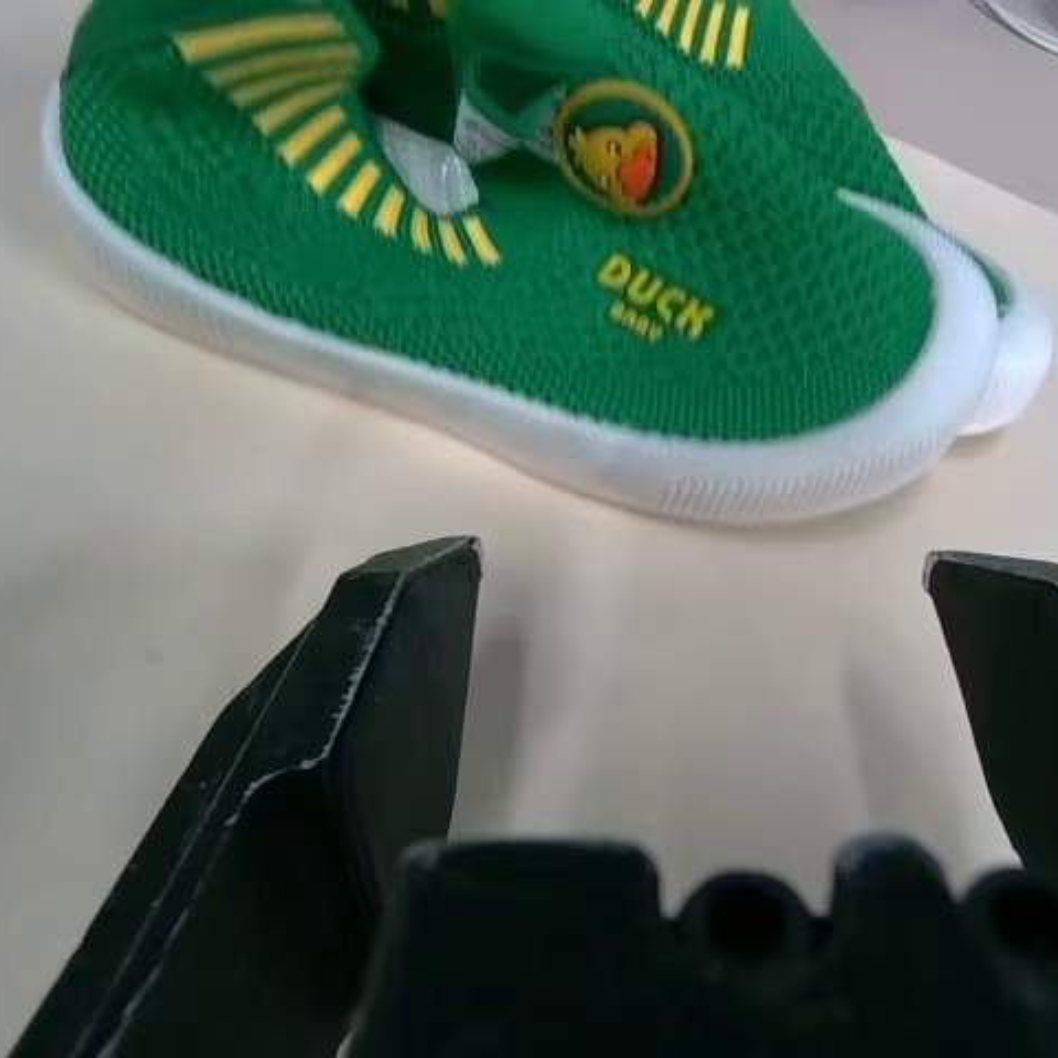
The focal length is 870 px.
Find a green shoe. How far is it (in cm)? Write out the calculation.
Location: (757, 351)
Edge pixels: (71, 56), (971, 413)
Size in pixels = sqrt((971 - 71)**2 + (413 - 56)**2) = 968 px
True size ~ 16.3 cm
Distance from the camera = focal length * true size / size in pixels = 870 * 16.3 / 968 = 14.6 cm
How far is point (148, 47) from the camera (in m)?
0.135
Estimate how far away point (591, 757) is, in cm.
12.3
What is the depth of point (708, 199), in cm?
14.2
